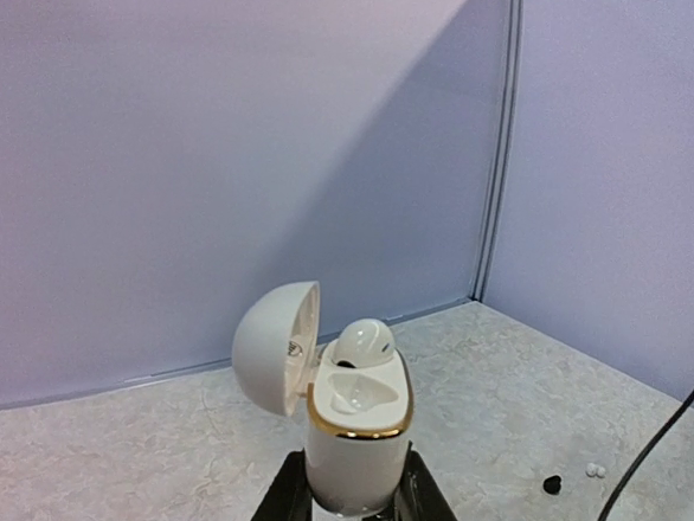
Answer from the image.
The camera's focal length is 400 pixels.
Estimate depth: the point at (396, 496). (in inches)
Maybe 3.3 inches.

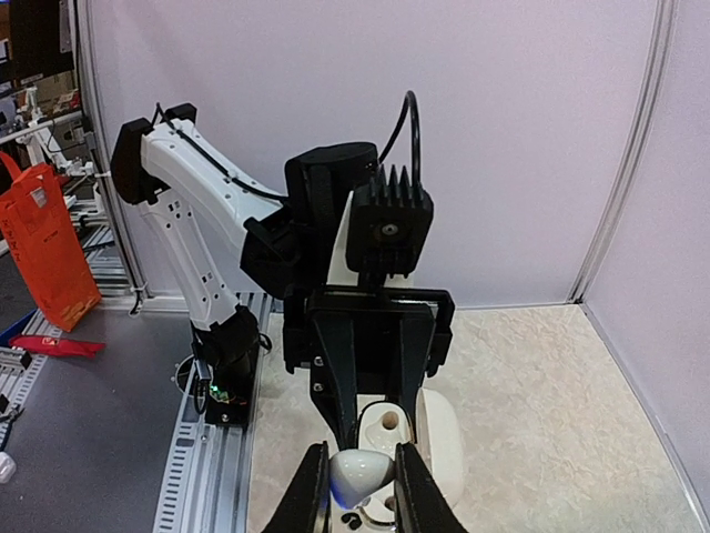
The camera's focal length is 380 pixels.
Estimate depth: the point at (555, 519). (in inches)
Maybe 15.9 inches.

